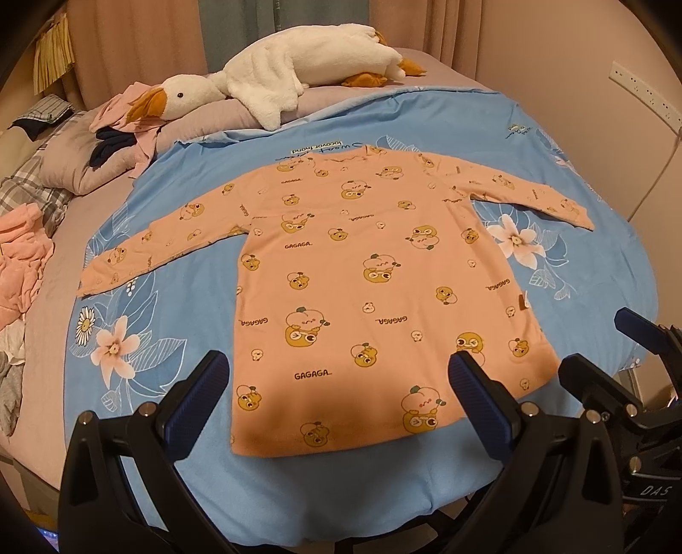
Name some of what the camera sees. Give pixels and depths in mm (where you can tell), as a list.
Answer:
- wall (597,64)
- white plush goose (273,73): 448 mm
- small orange long-sleeved shirt (367,273): 324 mm
- blue floral blanket (128,350): 268 mm

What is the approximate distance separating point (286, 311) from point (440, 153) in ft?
1.426

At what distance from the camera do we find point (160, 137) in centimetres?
46.7

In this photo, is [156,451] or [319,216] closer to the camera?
[156,451]

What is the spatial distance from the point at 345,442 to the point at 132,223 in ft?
1.688

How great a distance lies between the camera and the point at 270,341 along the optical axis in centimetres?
27.9

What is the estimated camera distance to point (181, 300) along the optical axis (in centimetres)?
31.0

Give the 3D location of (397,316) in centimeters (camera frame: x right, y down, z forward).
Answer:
(6.8, 4.0, 29.2)

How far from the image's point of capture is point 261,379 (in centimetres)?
25.6

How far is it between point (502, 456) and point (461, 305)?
10.01 inches

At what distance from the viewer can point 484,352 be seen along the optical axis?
26.1cm

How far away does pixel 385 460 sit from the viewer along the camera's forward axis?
20.6 cm

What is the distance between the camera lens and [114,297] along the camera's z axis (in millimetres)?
311

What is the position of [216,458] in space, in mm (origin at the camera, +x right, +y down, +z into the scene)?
(-126, 184, 203)

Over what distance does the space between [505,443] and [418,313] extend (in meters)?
0.234

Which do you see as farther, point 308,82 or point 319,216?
point 308,82

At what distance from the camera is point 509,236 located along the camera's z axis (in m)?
0.358

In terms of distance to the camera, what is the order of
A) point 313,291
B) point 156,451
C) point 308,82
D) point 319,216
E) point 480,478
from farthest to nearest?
point 308,82 → point 319,216 → point 313,291 → point 480,478 → point 156,451
